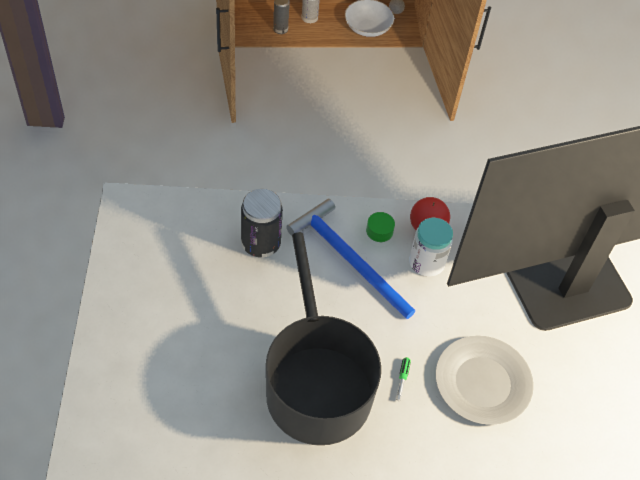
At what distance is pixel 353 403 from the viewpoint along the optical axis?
1687mm

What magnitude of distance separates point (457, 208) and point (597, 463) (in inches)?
23.33

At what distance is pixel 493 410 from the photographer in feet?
5.556

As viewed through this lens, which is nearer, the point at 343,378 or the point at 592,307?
the point at 343,378

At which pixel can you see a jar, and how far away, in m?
(261,223), 1.766 m

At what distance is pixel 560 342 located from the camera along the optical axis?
179.4cm

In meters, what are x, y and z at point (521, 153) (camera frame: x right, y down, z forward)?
(0.308, -0.132, 1.426)

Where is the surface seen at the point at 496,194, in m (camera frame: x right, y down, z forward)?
(0.283, -0.073, 1.494)

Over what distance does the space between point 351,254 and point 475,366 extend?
12.83 inches

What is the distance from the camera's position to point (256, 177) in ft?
9.582

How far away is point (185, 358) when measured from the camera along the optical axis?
1.721 meters

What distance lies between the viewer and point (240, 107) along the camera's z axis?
308.6 cm

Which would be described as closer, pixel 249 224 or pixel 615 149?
pixel 615 149

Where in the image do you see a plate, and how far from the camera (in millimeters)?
[484, 380], 1731 millimeters

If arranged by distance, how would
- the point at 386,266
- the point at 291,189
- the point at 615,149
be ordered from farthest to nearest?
the point at 291,189 → the point at 386,266 → the point at 615,149

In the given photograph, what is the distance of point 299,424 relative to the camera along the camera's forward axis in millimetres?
1582

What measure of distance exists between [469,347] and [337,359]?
0.252 meters

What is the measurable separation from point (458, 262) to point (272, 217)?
364 millimetres

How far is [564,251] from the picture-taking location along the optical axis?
1735 millimetres
